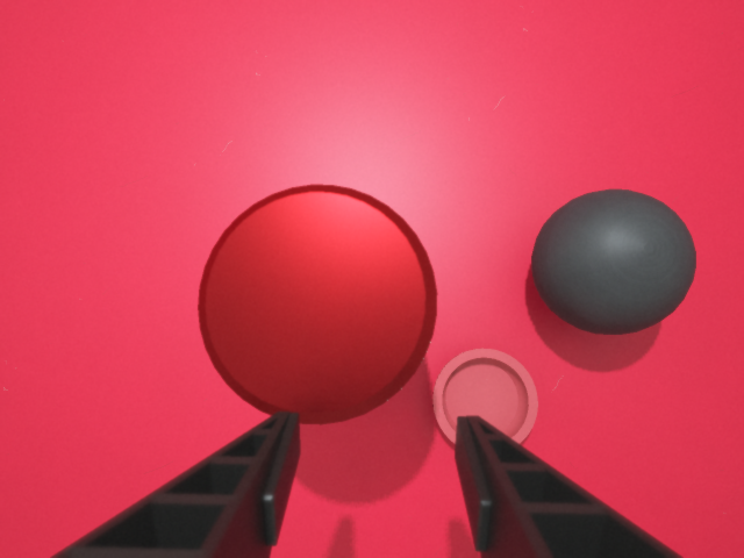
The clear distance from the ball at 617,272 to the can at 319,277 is 0.055 m.
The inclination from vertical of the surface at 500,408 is 90 degrees.
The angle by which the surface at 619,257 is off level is 22 degrees.
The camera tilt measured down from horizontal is 82 degrees.
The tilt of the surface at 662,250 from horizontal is 9 degrees.
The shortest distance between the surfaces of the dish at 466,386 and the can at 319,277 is 0.019 m.
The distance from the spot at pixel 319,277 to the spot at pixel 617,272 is 0.121 m.
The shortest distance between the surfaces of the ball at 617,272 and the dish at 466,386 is 0.029 m.
